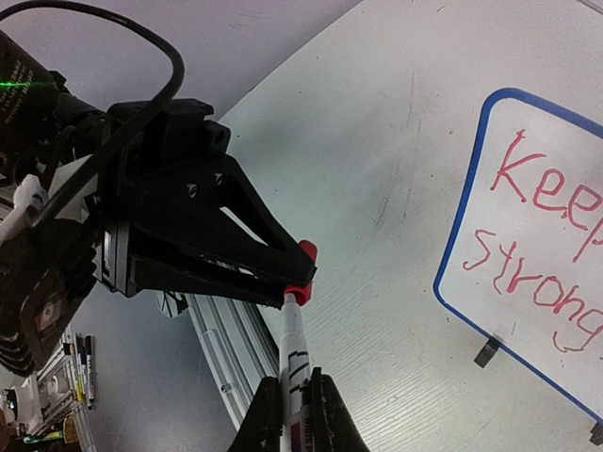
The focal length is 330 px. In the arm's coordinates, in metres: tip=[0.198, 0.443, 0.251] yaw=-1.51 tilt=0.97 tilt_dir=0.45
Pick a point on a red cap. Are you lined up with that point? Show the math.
Red cap: pixel (302, 294)
Where the gripper would land if lowered vertically: (301, 391)
Error right in the image ≈ -0.016 m
Error up in the image ≈ 0.039 m
Image right, in the arm's axes = (cos(yaw), sin(yaw)) = (cos(-1.51), sin(-1.51)) = (0.061, -0.998)
Image up, in the arm's axes = (-sin(yaw), cos(yaw)) = (0.998, 0.061)
Move = error right × image right + error up × image up = -0.016 × (0.061, -0.998) + 0.039 × (0.998, 0.061) = (0.038, 0.018) m
Target = tip + move = (0.198, 0.443) + (0.038, 0.018) = (0.236, 0.461) m
Length of the move = √(0.038² + 0.018²) = 0.042 m
Lined up (within 0.02 m)? 0.042 ≥ 0.02, so no
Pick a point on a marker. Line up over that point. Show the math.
Marker: pixel (296, 372)
Where the gripper would land if lowered vertically: (301, 391)
Error right in the image ≈ -0.001 m
Error up in the image ≈ 0.006 m
Image right, in the arm's axes = (cos(yaw), sin(yaw)) = (cos(-1.51), sin(-1.51)) = (0.061, -0.998)
Image up, in the arm's axes = (-sin(yaw), cos(yaw)) = (0.998, 0.061)
Move = error right × image right + error up × image up = -0.001 × (0.061, -0.998) + 0.006 × (0.998, 0.061) = (0.006, 0.001) m
Target = tip + move = (0.198, 0.443) + (0.006, 0.001) = (0.204, 0.444) m
Length of the move = √(0.006² + 0.001²) = 0.006 m
Lined up already (within 0.02 m)? 0.006 < 0.02, so yes
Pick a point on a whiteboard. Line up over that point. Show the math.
Whiteboard: pixel (518, 275)
Where the gripper would land if lowered vertically: (301, 391)
Error right in the image ≈ 0.102 m
Error up in the image ≈ 0.057 m
Image right, in the arm's axes = (cos(yaw), sin(yaw)) = (cos(-1.51), sin(-1.51)) = (0.061, -0.998)
Image up, in the arm's axes = (-sin(yaw), cos(yaw)) = (0.998, 0.061)
Move = error right × image right + error up × image up = 0.102 × (0.061, -0.998) + 0.057 × (0.998, 0.061) = (0.063, -0.098) m
Target = tip + move = (0.198, 0.443) + (0.063, -0.098) = (0.261, 0.345) m
Length of the move = √(0.063² + (-0.098)²) = 0.117 m
Lined up already (within 0.02 m)? 0.117 ≥ 0.02, so no
